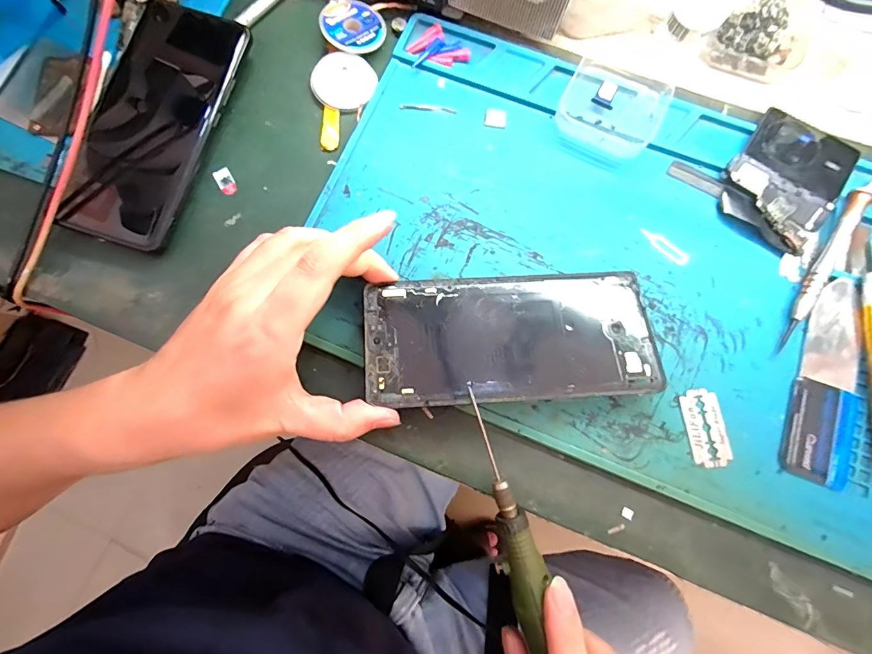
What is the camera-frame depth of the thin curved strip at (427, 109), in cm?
28.0
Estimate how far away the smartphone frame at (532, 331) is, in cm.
23.3
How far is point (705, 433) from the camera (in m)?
0.229
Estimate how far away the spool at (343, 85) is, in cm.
28.2
